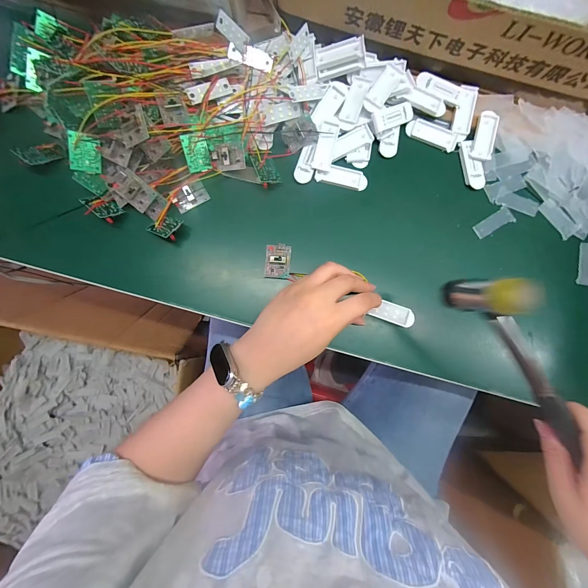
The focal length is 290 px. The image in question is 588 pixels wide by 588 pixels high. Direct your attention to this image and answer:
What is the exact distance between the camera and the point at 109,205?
0.289m

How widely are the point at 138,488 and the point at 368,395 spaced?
0.352m

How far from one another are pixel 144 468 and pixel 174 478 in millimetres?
28

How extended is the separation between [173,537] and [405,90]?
461mm

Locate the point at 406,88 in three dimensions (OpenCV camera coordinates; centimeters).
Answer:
(12.3, -22.5, 31.2)

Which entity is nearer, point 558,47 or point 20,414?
point 558,47

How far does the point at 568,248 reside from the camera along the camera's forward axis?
327 mm

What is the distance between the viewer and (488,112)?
12.53 inches

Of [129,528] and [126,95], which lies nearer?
[129,528]

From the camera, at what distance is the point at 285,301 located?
10.81 inches

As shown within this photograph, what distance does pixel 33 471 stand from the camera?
759 mm

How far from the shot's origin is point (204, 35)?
30.3 cm

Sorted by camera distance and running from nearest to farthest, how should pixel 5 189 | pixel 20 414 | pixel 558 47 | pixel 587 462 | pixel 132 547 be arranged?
pixel 132 547
pixel 587 462
pixel 558 47
pixel 5 189
pixel 20 414

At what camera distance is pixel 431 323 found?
329 millimetres

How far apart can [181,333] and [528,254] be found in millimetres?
560

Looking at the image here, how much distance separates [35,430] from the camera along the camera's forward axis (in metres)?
0.769

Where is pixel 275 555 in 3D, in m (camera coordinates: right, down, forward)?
(-0.011, 0.165, 0.180)

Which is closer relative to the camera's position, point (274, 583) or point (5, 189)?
point (274, 583)

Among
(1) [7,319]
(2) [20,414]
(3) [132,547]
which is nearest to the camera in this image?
(3) [132,547]

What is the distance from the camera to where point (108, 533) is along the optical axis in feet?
0.675

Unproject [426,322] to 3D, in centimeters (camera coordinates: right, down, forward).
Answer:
(15.3, 3.2, 33.1)

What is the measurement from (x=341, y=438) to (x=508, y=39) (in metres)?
0.491

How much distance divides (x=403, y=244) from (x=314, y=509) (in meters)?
0.269
